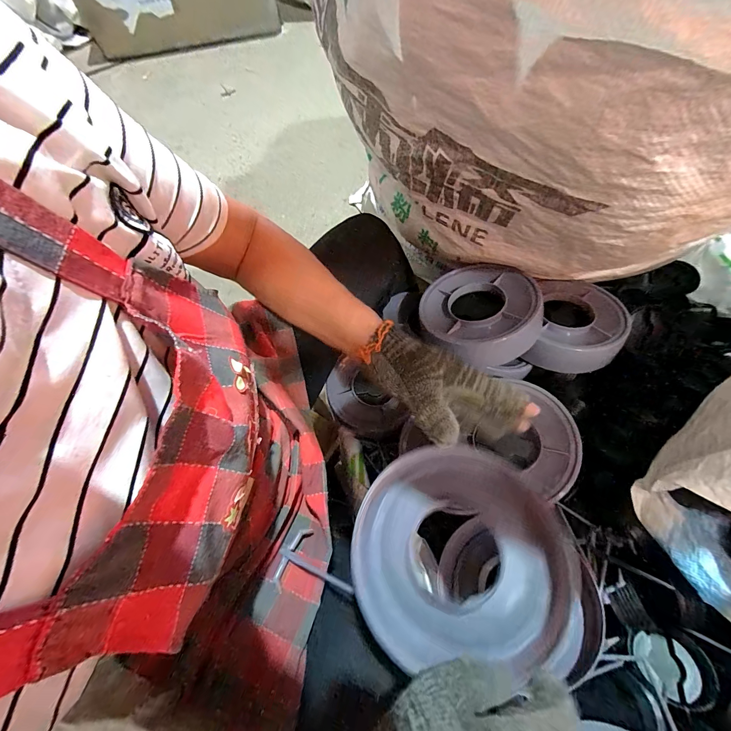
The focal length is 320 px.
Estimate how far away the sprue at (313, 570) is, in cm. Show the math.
Endpoints: (272, 578), (354, 592)
Physical size ≈ 8.8 cm
Apparent size = √((354 - 272)² + (592 - 578)²) = 83 px
Depth = focal length · physical size / apparent size = 320 · 8.8 / 83 = 33.9 cm
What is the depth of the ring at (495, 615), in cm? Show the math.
Endpoints: (463, 444), (463, 658)
Physical size ≈ 17.8 cm
Apparent size = 658 - 444 = 214 px
Depth = focal length · physical size / apparent size = 320 · 17.8 / 214 = 26.6 cm
